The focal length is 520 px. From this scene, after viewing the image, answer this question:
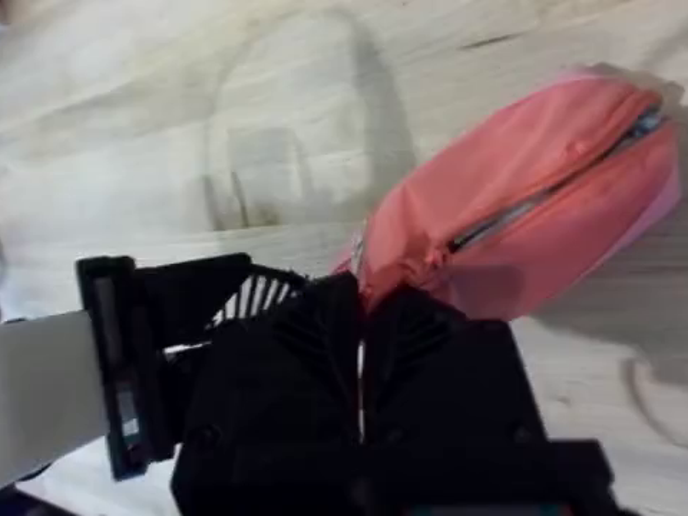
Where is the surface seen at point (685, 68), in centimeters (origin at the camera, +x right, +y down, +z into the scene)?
(16.2, -9.0, 24.2)

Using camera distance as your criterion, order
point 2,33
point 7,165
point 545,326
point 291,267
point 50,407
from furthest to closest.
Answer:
point 7,165 → point 2,33 → point 291,267 → point 545,326 → point 50,407

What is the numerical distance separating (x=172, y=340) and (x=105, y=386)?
35mm

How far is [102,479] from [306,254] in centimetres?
46.1

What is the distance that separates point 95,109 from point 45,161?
4.52 inches

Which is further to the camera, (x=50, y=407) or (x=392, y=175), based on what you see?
(x=392, y=175)

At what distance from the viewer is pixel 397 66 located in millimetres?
323

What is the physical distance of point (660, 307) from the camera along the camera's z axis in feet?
0.89

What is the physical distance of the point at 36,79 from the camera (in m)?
0.55

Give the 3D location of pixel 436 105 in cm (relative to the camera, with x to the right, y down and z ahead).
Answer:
(5.6, -9.2, 31.4)

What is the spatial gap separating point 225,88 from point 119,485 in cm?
49.4

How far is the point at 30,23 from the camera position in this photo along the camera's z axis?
0.53 meters

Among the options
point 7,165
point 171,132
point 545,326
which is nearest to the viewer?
point 545,326

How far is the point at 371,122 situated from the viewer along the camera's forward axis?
342 mm

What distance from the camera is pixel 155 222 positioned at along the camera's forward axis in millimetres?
489

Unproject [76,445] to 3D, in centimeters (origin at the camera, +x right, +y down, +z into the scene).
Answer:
(-10.9, 7.7, 21.8)

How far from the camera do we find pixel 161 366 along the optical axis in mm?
250

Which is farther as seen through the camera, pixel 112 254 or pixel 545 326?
pixel 112 254

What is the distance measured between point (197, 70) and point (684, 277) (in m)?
0.37

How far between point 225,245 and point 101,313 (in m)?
0.21

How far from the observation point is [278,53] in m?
0.37

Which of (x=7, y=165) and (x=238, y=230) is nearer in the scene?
(x=238, y=230)

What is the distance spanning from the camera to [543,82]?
0.28m
